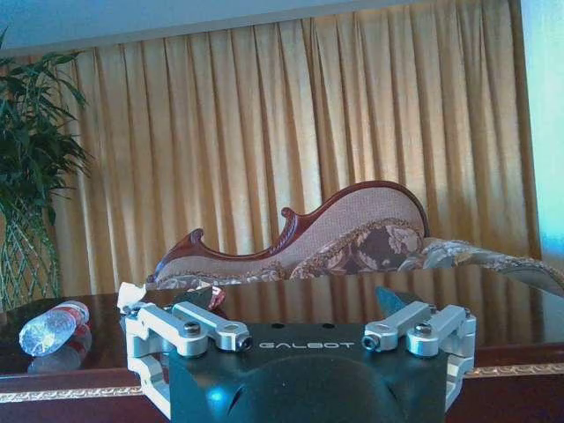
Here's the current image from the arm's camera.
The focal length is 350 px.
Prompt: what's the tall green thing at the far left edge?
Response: a leafy potted-style plant

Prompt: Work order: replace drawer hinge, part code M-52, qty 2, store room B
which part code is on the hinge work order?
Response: The part code is M-52.

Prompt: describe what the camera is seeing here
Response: A robot gripper faces a glossy dark table with a clear plastic bottle lying on its left side, with a carved-wood sofa, a leafy plant and gold curtains behind.

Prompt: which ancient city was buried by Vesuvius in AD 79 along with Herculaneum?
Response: Pompeii was buried by that eruption.

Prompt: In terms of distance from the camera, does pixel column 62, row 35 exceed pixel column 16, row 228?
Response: Yes

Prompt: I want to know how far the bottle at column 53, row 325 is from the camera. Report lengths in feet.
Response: 1.8

